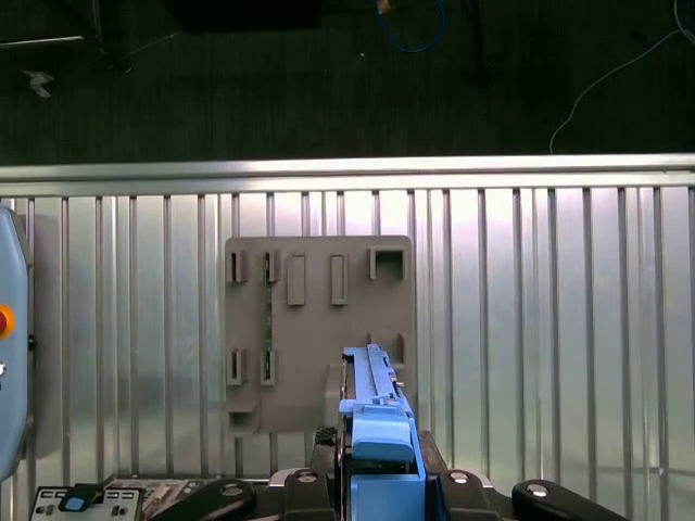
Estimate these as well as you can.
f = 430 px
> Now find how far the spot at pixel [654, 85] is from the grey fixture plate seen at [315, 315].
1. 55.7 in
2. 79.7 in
1
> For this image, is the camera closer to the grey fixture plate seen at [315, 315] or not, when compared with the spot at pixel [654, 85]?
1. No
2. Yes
2
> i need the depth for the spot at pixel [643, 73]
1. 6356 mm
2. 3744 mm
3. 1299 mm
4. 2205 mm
3
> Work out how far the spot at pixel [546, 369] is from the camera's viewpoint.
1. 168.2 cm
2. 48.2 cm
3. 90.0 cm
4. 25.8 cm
2
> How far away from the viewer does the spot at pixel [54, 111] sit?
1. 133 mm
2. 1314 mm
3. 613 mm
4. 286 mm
2
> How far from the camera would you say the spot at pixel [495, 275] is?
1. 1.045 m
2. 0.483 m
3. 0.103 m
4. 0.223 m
2
